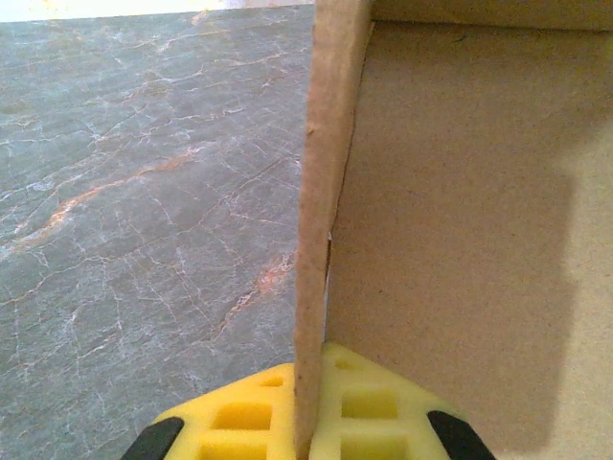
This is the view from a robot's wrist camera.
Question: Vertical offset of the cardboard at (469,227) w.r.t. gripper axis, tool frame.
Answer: 2.8cm up.

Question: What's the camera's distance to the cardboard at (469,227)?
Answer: 10.4cm.

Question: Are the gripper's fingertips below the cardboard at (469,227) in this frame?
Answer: Yes.

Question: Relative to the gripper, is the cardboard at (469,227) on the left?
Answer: No.

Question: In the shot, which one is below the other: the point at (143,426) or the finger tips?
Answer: The point at (143,426).

